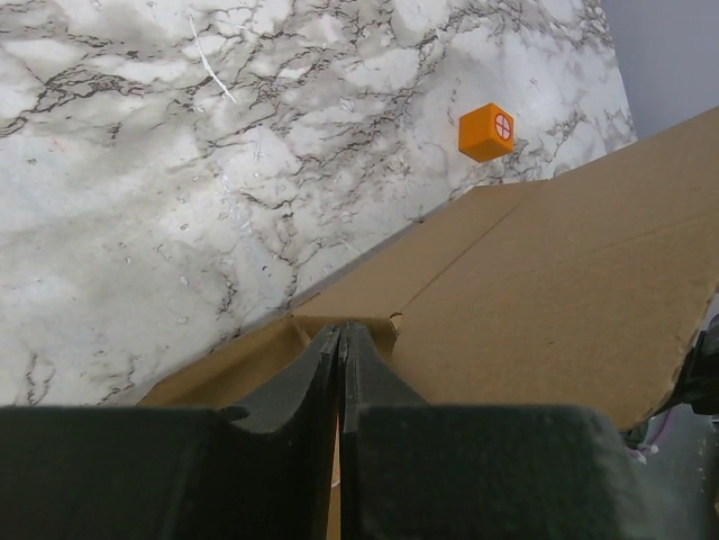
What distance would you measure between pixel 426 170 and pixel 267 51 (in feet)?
0.417

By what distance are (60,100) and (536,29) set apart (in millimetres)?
428

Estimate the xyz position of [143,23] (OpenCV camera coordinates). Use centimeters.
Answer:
(-9.7, -11.1, 19.1)

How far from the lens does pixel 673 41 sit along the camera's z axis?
0.556 m

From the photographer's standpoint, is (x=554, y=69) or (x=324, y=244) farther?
(x=554, y=69)

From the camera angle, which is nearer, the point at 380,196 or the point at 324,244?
the point at 324,244

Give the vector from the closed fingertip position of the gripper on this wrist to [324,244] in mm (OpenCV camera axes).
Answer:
(-14, -36, 93)

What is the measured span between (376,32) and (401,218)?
4.86 inches

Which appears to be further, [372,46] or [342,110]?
[372,46]

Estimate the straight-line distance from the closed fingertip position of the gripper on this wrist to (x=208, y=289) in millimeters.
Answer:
81

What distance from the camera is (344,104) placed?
0.262 m

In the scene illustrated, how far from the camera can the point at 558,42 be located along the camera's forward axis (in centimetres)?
46.3

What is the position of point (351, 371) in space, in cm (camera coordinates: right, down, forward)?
(-0.3, 2.1, 9.9)

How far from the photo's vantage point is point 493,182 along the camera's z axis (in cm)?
35.6

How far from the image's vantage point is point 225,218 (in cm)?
20.7

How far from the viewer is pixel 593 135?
19.58 inches

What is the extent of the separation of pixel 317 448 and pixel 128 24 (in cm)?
19.8

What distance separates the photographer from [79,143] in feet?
0.562

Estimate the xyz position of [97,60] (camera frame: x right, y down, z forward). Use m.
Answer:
(-0.109, -0.088, 0.178)

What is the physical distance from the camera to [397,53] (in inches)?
11.64

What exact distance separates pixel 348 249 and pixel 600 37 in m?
0.506

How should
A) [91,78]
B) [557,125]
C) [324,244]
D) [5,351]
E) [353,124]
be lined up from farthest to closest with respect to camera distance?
[557,125] → [353,124] → [324,244] → [91,78] → [5,351]

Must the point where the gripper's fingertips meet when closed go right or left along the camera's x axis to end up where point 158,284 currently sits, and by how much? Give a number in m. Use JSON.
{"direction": "left", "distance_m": 0.079}

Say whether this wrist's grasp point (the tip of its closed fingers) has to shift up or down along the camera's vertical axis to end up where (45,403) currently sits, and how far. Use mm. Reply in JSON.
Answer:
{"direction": "down", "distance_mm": 27}

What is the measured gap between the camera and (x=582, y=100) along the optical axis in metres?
0.488

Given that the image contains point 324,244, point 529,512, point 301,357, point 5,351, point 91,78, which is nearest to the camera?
point 529,512

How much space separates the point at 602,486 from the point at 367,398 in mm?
55
